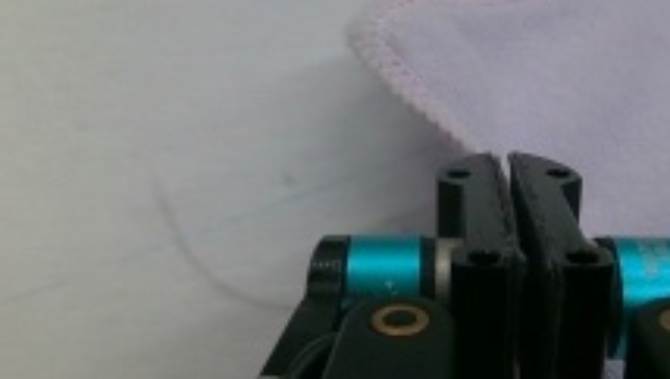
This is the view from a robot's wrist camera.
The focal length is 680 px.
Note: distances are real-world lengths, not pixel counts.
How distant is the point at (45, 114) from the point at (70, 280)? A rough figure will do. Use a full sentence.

A string stretched from the point at (70, 280) to the point at (45, 114) would measure 4cm.

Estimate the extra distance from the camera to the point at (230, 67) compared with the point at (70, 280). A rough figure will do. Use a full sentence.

The point at (230, 67) is farther from the camera than the point at (70, 280) by 2cm.

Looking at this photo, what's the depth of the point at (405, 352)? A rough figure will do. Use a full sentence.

The camera sees the point at (405, 352) at a depth of 7cm.

